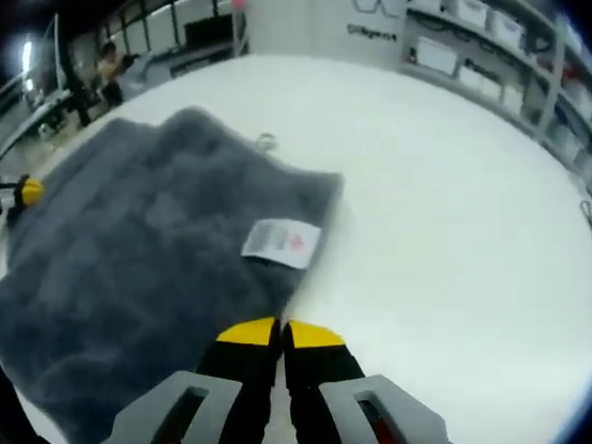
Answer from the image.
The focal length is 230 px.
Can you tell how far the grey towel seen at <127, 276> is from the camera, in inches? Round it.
Approximately 5 inches

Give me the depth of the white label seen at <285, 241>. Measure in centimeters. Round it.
Approximately 15 centimeters

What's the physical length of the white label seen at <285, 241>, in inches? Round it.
Approximately 2 inches

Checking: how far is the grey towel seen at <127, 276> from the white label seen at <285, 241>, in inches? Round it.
Approximately 5 inches

